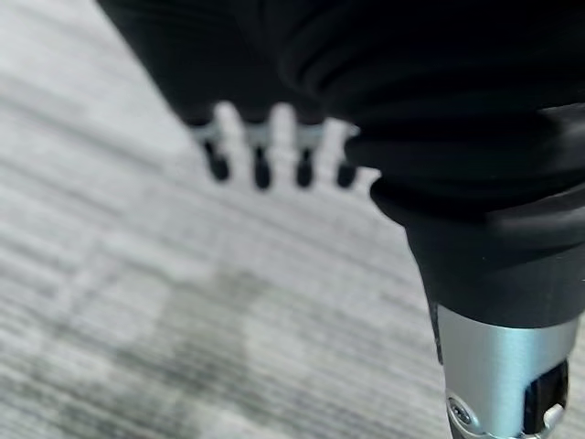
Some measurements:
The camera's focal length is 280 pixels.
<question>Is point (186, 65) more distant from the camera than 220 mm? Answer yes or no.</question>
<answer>no</answer>
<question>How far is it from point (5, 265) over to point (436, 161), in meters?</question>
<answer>About 0.344 m apart.</answer>
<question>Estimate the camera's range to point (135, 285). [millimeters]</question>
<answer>I'd say 264 mm.</answer>
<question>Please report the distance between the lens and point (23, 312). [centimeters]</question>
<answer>Roughly 23.4 cm from the viewpoint.</answer>
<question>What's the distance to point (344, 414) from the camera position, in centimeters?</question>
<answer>Its depth is about 24.6 cm.</answer>
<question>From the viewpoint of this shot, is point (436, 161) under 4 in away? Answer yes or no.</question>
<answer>yes</answer>
